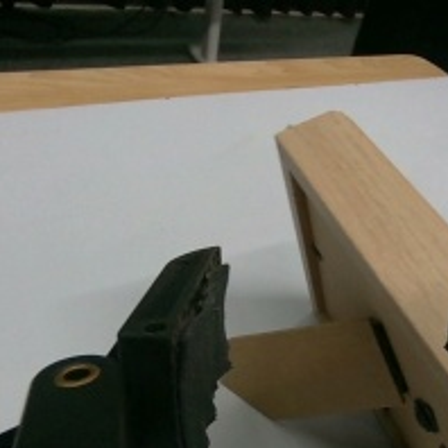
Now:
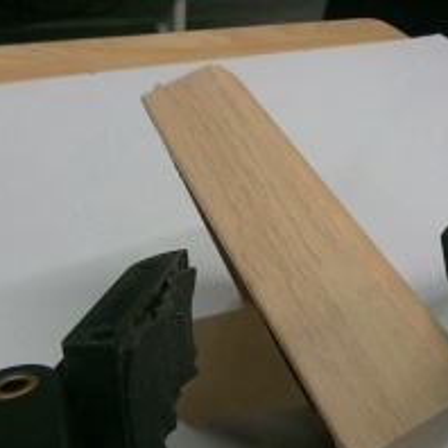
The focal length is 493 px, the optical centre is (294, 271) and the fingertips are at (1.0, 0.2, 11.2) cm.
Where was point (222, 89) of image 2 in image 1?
[347, 133]
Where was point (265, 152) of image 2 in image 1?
[392, 189]
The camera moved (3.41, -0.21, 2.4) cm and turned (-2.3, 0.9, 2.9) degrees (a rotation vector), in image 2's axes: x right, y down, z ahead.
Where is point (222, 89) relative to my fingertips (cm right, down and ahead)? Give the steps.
Match in image 1: (347, 133)
Lens distortion: small
Without the rotation = (347, 133) rotated by (2.3, -0.9, -2.9) degrees = (332, 109)
Parallax in x = 332 - 222 = 110 px
Pixels from centre = 332 - 294 = 38 px
Depth = (focal length * move right - pixels from centre * move ahead) / parallax = (493 * 3.41 - 38 * 2.4) / 110 = (1681.13 - 91.2) / 110 = 1589.93 / 110 = 14.5 cm
Right of the camera = (x - centre x) * depth / focal length = (222 - 294) * 14.5 / 493 = -2.1 cm
Down from the camera = (y - centre y) * depth / focal length = (89 - 271) * 14.5 / 493 = -5.4 cm
From the fingertips = (right, down, depth) - fingertips = (-2.1, -5.4, 14.5) - (1.0, 0.2, 11.2) = (-3.1, -5.6, 3.3) cm
Between the fingers? no
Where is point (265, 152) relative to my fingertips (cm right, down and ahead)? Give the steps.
Match in image 1: (392, 189)
Lens distortion: small
Without the rotation = (392, 189) rotated by (2.3, -0.9, -2.9) degrees = (380, 164)
Parallax in x = 380 - 265 = 115 px
Pixels from centre = 380 - 294 = 86 px
Depth = (focal length * move right - pixels from centre * move ahead) / parallax = (493 * 3.41 - 86 * 2.4) / 115 = (1681.13 - 206.4) / 115 = 1474.73 / 115 = 12.8 cm
Right of the camera = (x - centre x) * depth / focal length = (265 - 294) * 12.8 / 493 = -0.8 cm
Down from the camera = (y - centre y) * depth / focal length = (152 - 271) * 12.8 / 493 = -3.1 cm
From the fingertips = (right, down, depth) - fingertips = (-0.8, -3.1, 12.8) - (1.0, 0.2, 11.2) = (-1.8, -3.3, 1.6) cm
Between the fingers? no
